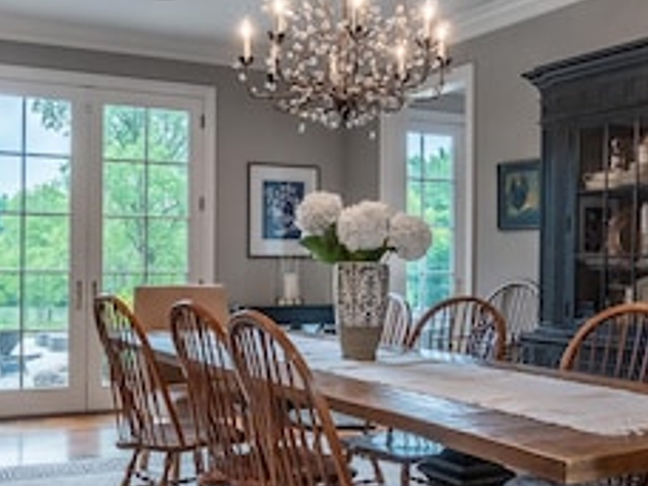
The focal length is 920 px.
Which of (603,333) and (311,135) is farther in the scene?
(311,135)

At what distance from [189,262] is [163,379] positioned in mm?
3449

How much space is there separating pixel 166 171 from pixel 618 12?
316 cm

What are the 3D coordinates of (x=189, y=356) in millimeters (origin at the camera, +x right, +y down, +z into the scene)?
(-399, 339, 2663)

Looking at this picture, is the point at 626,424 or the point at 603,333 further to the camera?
the point at 603,333

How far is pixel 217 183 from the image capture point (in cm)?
668

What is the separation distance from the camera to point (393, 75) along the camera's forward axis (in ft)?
11.3

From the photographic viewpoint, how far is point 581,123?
4467 millimetres

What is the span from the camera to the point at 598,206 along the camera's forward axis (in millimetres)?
4394

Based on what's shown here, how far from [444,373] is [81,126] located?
4171 millimetres

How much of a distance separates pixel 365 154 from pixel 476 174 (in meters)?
1.45

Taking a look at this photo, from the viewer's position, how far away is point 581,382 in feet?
8.70

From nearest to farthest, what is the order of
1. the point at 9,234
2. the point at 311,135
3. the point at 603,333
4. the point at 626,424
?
1. the point at 626,424
2. the point at 603,333
3. the point at 9,234
4. the point at 311,135

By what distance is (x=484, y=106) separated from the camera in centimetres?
577

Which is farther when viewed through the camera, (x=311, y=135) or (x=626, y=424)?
(x=311, y=135)

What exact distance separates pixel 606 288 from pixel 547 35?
1.73 m

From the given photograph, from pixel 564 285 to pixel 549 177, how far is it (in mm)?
546

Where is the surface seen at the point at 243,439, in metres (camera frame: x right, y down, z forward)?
(-0.24, 0.59, 2.68)

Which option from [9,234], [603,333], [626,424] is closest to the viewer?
[626,424]

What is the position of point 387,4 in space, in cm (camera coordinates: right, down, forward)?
(36, -137, 549)

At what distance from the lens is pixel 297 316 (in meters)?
6.70

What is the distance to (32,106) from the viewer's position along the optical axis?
6105mm

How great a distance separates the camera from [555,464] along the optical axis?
1666 mm
